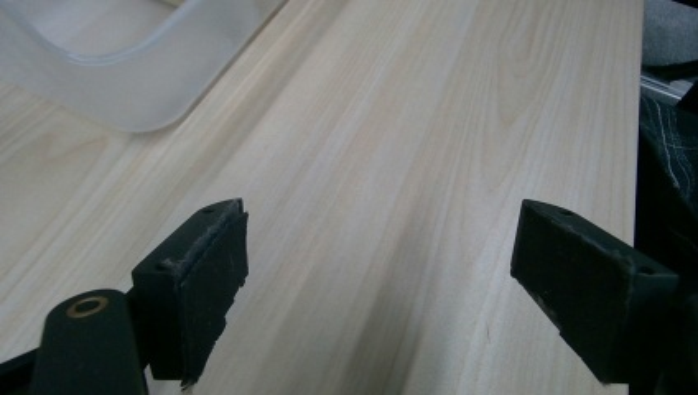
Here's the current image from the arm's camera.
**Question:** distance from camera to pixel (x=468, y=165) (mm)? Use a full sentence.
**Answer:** From the viewpoint of this photo, pixel (x=468, y=165) is 170 mm away.

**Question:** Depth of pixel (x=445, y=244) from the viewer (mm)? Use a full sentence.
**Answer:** Pixel (x=445, y=244) has a depth from the camera of 151 mm.

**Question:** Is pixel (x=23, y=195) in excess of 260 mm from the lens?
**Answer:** No.

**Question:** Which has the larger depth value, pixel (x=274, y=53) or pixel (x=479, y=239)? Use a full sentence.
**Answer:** In terms of distance to the camera, between pixel (x=274, y=53) and pixel (x=479, y=239) the larger belongs to pixel (x=274, y=53).

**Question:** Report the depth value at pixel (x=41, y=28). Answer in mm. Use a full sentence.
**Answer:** Pixel (x=41, y=28) sits 182 mm from the camera.

